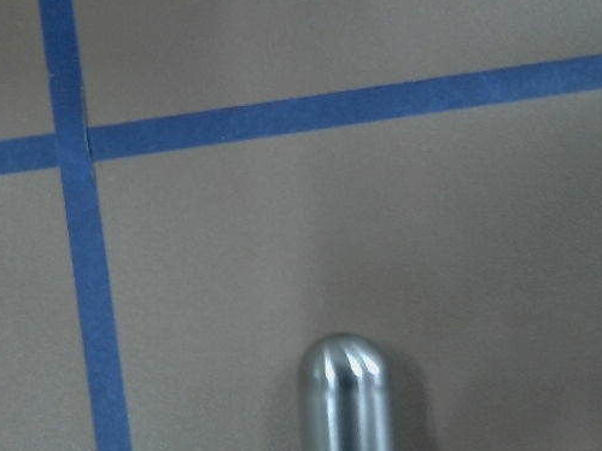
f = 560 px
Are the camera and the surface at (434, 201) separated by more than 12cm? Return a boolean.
true

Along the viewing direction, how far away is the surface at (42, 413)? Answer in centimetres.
About 16.0cm from the camera.

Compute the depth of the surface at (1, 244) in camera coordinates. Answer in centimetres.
16.1cm, roughly.

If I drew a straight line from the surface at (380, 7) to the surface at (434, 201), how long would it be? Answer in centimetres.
Roughly 5.7cm.

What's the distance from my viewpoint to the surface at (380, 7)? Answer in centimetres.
Approximately 15.8cm.

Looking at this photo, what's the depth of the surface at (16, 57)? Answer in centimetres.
It's about 16.2cm away.

